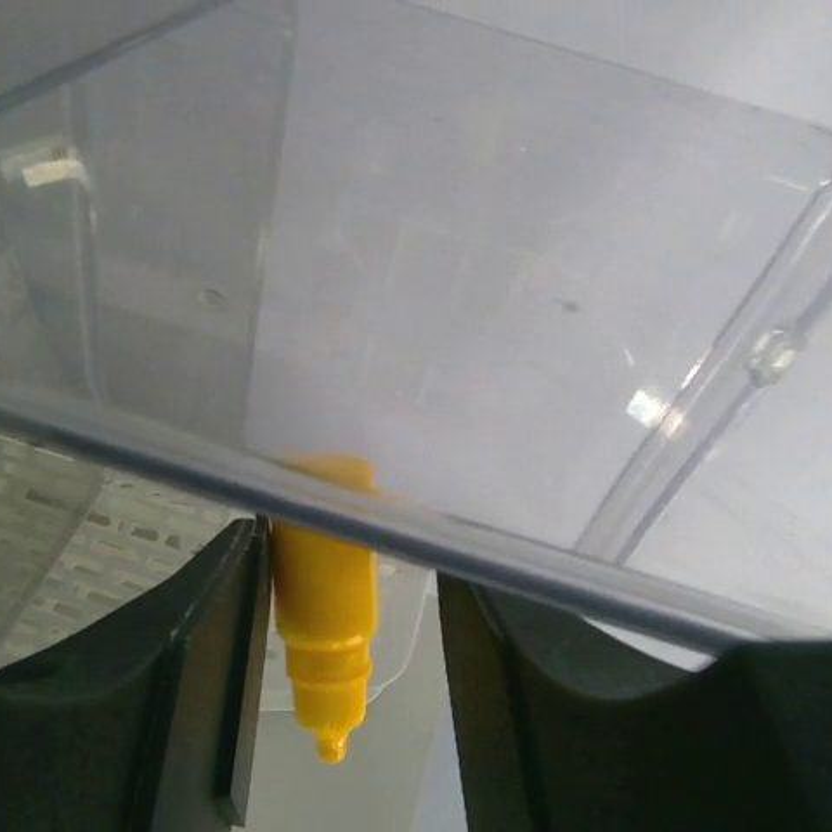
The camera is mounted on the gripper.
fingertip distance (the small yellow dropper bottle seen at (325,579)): 17 mm
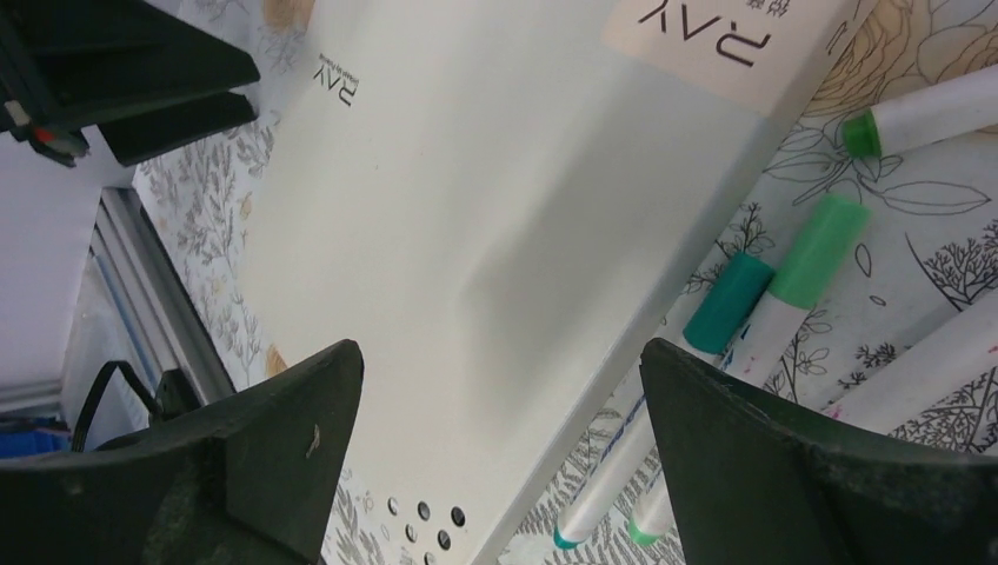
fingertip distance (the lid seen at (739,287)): 71 mm
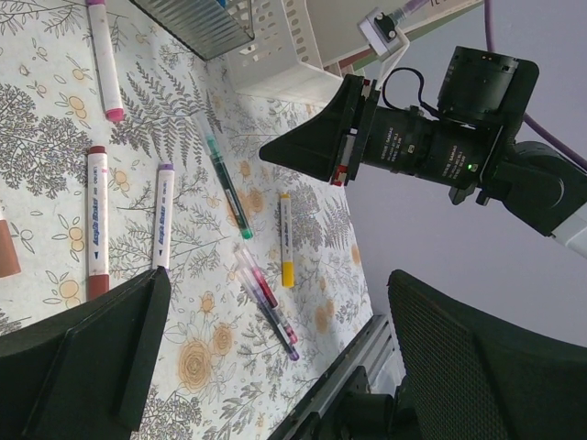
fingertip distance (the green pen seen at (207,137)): 294 mm
